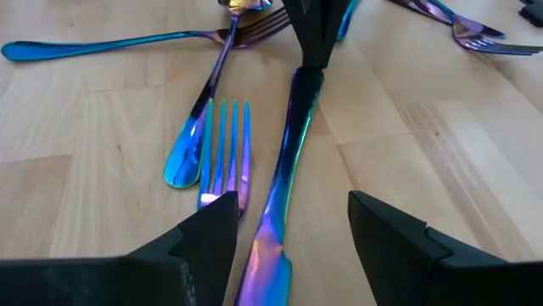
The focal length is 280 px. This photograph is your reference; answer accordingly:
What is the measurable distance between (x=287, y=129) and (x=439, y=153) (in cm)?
8.7

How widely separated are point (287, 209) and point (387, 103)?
99mm

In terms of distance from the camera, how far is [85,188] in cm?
13.4

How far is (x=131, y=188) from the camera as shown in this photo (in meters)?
0.135

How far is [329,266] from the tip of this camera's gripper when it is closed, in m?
0.033

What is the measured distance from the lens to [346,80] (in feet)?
0.610

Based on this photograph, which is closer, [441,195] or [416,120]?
[441,195]

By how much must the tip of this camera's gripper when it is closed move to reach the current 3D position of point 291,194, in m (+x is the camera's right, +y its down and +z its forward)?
(-0.001, 0.000, 0.027)

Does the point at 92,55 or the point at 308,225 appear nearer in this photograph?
the point at 308,225

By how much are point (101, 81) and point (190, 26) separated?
0.080 meters

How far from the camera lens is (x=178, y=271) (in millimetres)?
51

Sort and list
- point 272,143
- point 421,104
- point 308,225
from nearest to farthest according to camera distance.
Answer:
point 308,225 < point 272,143 < point 421,104

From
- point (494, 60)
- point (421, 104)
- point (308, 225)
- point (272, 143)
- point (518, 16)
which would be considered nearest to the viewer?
point (308, 225)

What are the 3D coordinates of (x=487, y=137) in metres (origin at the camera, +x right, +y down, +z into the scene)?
(0.127, -0.011, 0.162)

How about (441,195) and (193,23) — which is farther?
(193,23)

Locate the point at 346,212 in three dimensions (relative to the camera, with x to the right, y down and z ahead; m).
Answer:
(0.035, 0.027, 0.132)

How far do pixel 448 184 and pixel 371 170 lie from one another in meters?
0.040

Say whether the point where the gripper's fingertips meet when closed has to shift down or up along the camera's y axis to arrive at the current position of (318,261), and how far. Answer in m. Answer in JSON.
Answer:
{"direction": "down", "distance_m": 0.027}

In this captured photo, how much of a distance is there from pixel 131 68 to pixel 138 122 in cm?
5.1

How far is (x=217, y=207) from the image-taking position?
8.6 centimetres

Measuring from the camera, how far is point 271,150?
0.151 meters

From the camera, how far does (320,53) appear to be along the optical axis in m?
0.172

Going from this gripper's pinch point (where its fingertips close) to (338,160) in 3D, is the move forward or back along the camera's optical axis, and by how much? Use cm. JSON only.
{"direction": "forward", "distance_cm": 3.9}

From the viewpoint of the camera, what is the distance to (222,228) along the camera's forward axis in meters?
0.079

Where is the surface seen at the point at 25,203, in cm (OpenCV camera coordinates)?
(-11.7, 2.3, 12.8)

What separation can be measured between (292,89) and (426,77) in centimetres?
9.8

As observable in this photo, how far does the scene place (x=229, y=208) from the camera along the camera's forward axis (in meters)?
0.087
